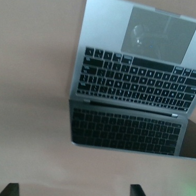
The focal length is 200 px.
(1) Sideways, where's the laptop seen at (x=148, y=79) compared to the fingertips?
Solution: 14.2 cm right
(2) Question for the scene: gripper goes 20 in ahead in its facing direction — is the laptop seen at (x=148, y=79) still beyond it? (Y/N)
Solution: N
